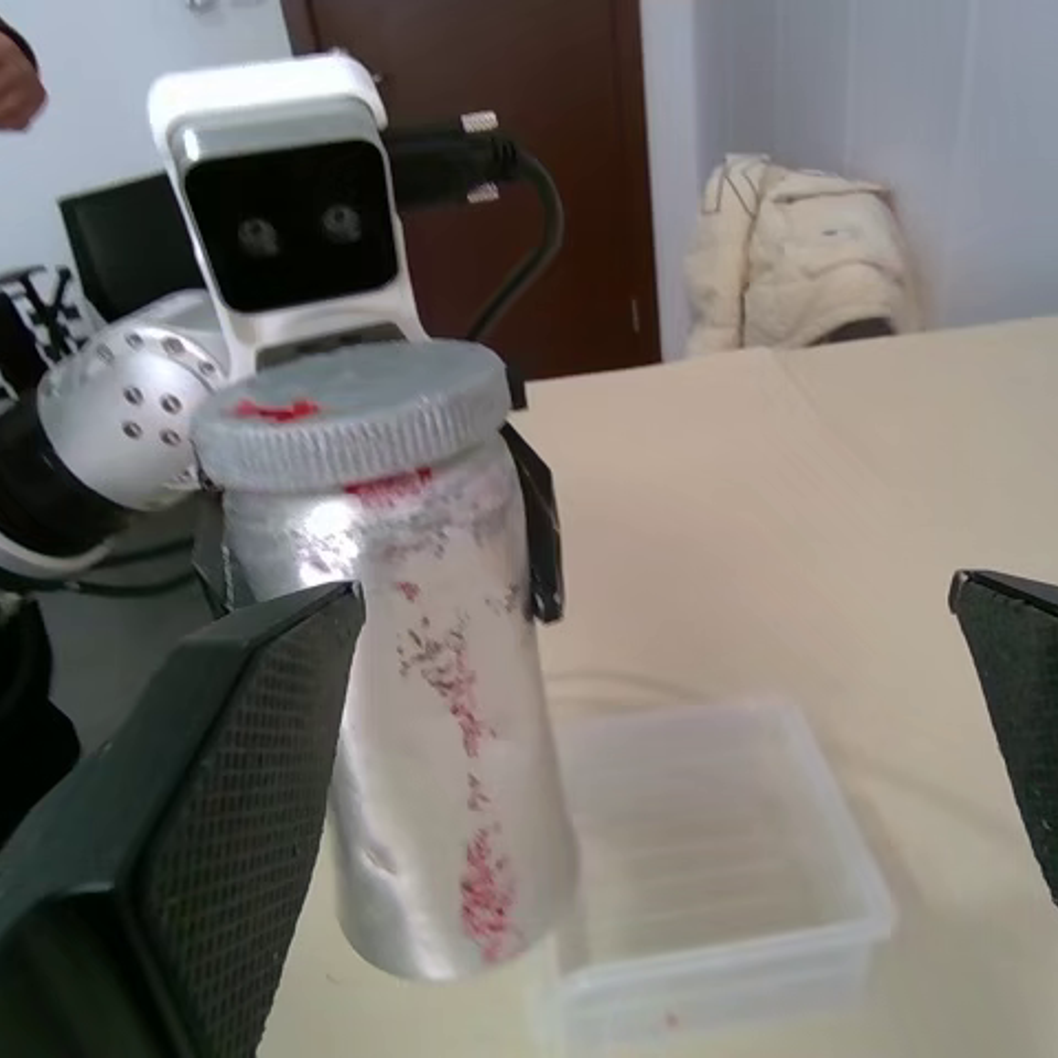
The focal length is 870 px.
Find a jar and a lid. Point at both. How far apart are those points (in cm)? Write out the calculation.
Jar: pixel (360, 461), depth ≈ 13.3 cm
Lid: pixel (360, 413), depth ≈ 13.4 cm
Offset in the image plane ≈ 0.8 cm
Depth offset = 13.4 - 13.3 = 0.1 cm
Straight-line distance = √(offset in the image plane² + depth offset²) = √(0.8² + 0.1²) = 0.8 cm
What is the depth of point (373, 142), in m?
0.178
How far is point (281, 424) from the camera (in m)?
0.133
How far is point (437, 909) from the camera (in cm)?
16.1
